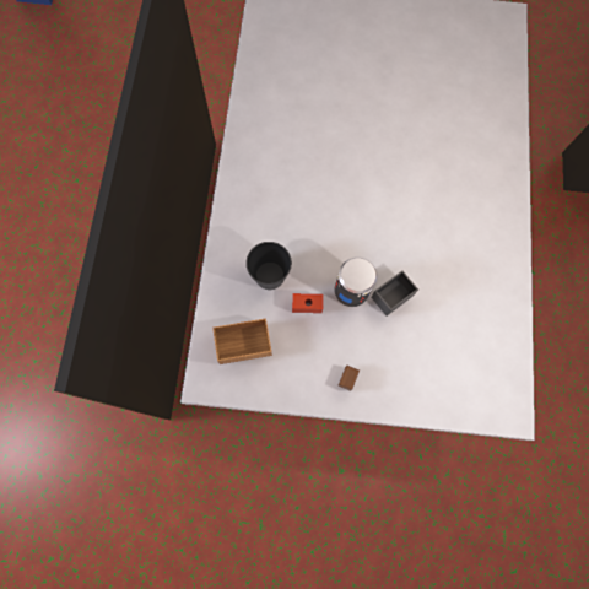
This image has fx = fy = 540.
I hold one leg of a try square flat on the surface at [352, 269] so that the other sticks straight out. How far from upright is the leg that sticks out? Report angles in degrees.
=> 0°
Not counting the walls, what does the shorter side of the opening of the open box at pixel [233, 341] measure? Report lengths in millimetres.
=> 63 millimeters
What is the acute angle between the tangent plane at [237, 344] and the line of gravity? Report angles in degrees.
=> 90°
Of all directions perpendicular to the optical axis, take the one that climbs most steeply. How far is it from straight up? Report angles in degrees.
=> 74°
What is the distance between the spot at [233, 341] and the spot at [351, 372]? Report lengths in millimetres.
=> 247 millimeters
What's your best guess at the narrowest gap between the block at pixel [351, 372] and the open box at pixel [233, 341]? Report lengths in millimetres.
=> 146 millimeters
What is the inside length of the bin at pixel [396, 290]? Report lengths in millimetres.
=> 68 millimeters
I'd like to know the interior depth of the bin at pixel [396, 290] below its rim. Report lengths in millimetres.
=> 47 millimeters
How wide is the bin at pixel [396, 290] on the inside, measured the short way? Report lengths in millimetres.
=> 46 millimeters
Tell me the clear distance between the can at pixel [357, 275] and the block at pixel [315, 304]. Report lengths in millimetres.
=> 28 millimeters
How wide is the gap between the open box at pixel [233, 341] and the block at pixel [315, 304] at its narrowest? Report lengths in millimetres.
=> 57 millimeters
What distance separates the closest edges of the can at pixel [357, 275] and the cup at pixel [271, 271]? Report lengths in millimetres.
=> 94 millimeters
